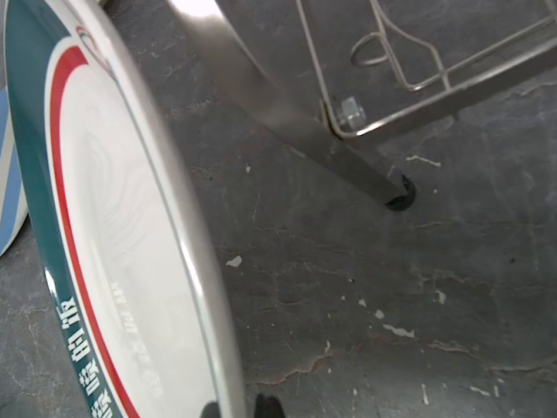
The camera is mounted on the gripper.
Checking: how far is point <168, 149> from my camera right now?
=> 0.066 meters
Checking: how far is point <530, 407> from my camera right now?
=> 0.159 meters
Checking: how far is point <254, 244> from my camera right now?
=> 0.233 meters
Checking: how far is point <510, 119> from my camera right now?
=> 0.177 meters
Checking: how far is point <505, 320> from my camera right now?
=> 0.166 meters
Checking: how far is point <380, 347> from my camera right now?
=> 0.188 meters
